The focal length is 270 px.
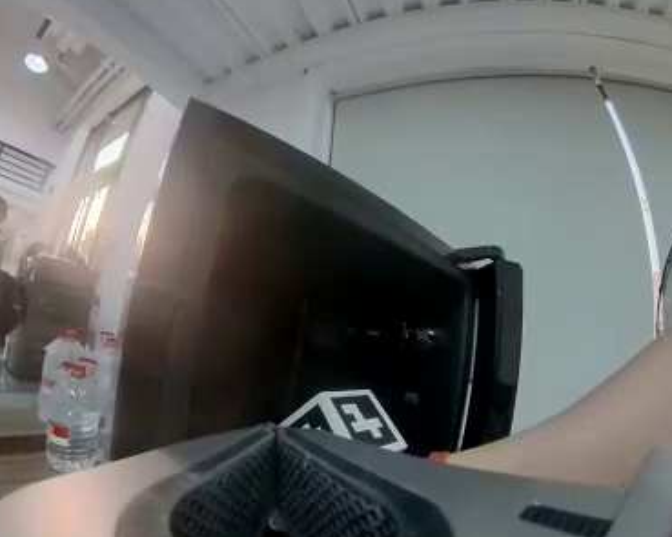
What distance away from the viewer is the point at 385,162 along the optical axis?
1755 mm

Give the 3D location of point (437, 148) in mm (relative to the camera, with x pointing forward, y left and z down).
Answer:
(1670, -644, -742)

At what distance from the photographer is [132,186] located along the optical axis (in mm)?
2386

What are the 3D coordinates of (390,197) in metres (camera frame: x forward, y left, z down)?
(1.676, -0.333, -0.427)

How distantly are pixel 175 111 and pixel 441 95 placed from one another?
2.59 meters

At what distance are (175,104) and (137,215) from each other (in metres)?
1.13

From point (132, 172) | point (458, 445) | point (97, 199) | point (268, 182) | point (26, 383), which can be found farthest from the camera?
point (97, 199)

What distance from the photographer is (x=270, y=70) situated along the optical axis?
1.98 metres

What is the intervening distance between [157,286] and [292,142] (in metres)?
1.85

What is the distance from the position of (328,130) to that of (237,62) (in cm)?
114.2

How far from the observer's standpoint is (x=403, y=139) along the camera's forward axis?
69.49 inches

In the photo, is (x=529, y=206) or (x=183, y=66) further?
(x=183, y=66)

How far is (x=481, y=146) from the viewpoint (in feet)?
5.20

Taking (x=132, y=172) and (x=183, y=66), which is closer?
(x=183, y=66)

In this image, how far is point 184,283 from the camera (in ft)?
0.40

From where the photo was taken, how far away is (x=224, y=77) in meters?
2.15

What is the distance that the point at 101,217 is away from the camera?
3.16m
